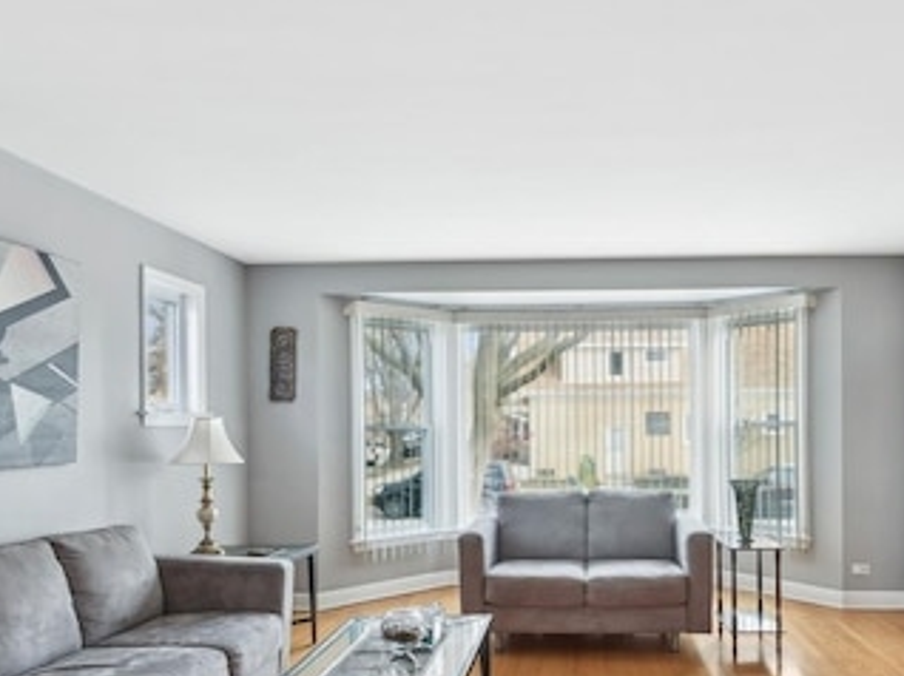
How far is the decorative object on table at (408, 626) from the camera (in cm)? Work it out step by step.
Endpoints: (380, 626), (445, 621)
True size ≈ 24.6 cm
Size in pixels = sqrt((445 - 380)^2 + (626 - 621)^2) = 65 px
Focal length ≈ 820 px
Distance from the camera = focal length * true size / size in pixels = 820 * 24.6 / 65 = 310.3 cm
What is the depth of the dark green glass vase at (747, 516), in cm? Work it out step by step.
Endpoints: (739, 478), (750, 547)
True size ≈ 39.8 cm
Size in pixels = sqrt((750 - 739)^2 + (547 - 478)^2) = 70 px
Distance from the camera = focal length * true size / size in pixels = 820 * 39.8 / 70 = 466.2 cm
